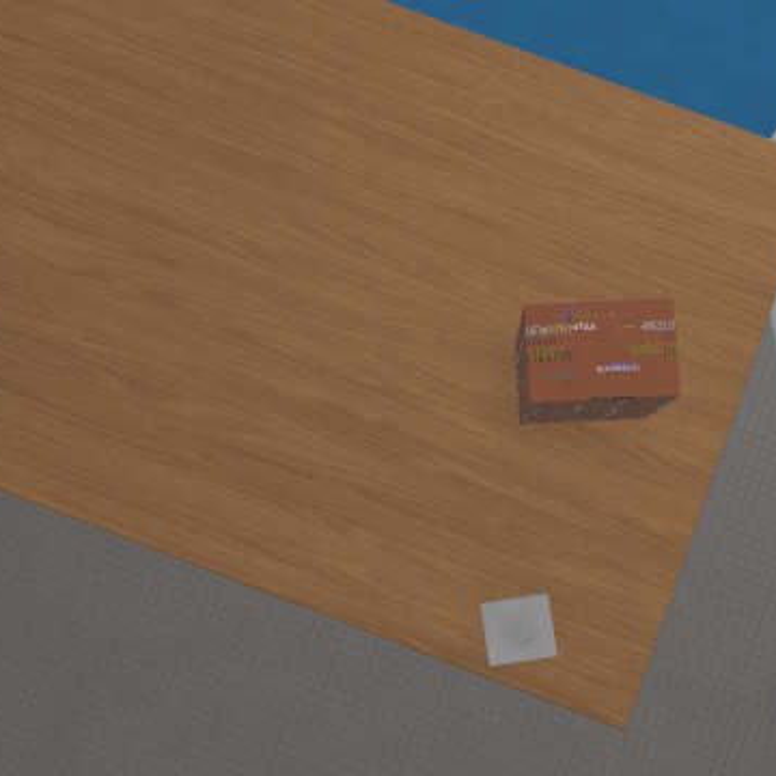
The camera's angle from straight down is 9 deg.
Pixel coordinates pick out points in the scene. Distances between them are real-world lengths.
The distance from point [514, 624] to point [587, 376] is 27.9 cm.
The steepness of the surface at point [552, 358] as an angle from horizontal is 0 deg.
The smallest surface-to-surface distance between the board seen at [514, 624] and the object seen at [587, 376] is 15.9 cm.
